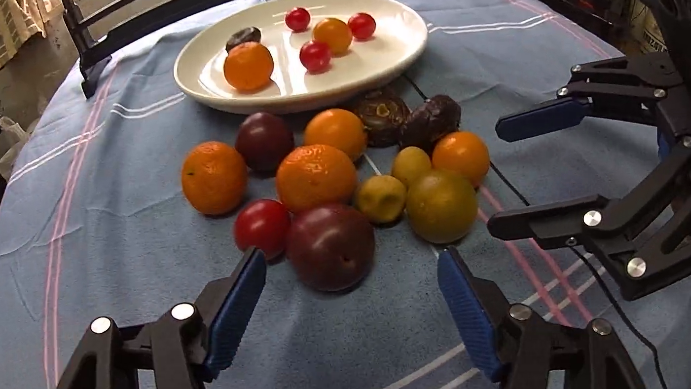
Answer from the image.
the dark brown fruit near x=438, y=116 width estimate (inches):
0.9
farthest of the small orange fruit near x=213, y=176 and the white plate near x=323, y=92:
white plate
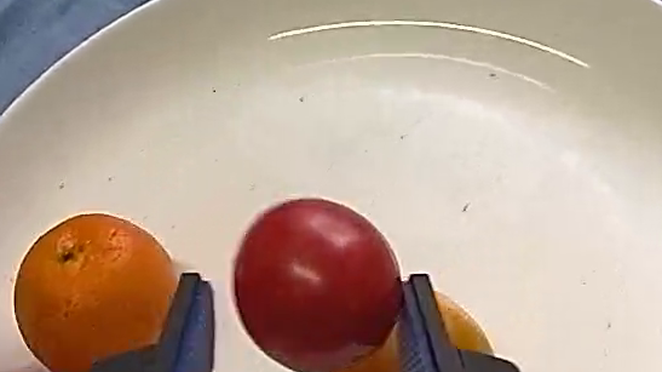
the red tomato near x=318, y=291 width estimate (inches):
1.0
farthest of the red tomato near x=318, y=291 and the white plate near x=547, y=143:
white plate
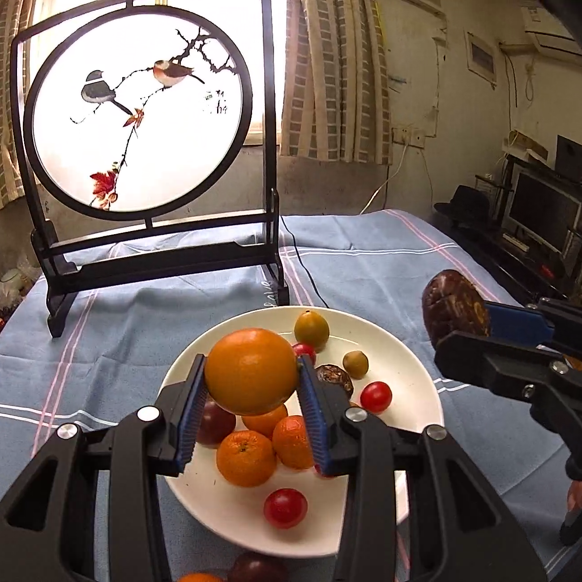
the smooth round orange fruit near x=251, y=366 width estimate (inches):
1.4
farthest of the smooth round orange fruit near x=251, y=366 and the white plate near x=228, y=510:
white plate
